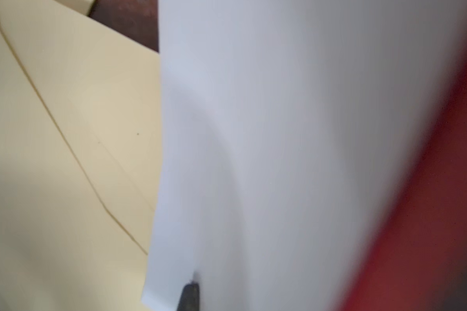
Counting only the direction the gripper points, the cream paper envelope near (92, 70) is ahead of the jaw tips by 60 millimetres.
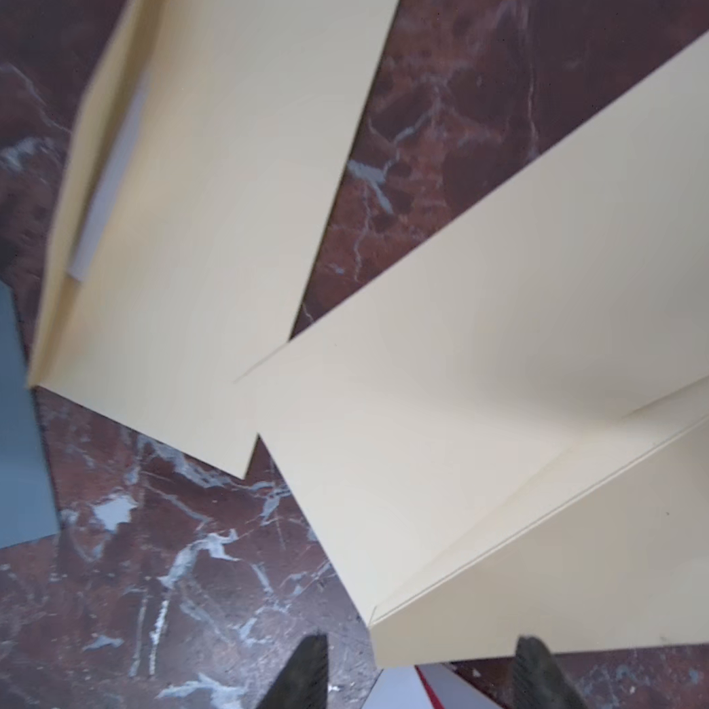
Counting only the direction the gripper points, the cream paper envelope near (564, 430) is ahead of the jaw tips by 88 millimetres.
